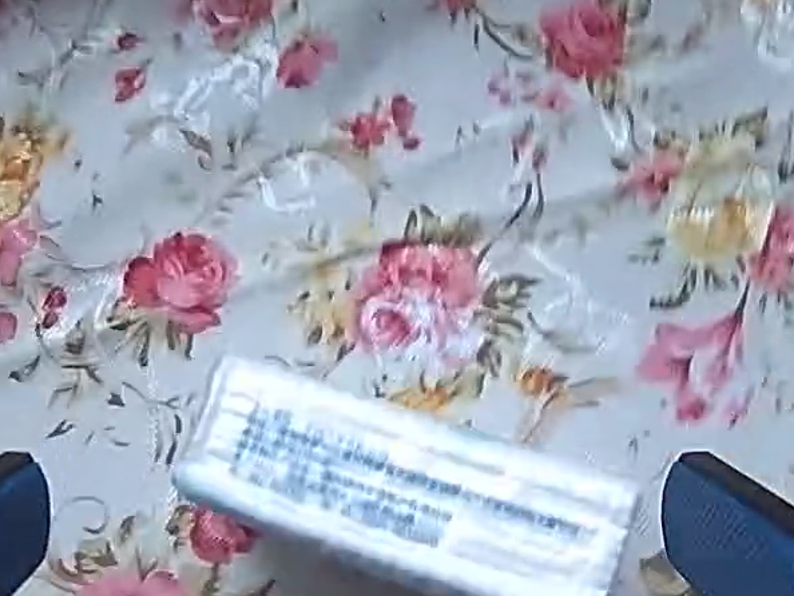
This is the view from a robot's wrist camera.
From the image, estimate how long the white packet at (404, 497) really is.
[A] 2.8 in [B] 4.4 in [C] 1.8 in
A
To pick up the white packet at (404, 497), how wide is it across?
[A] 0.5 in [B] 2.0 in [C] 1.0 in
C
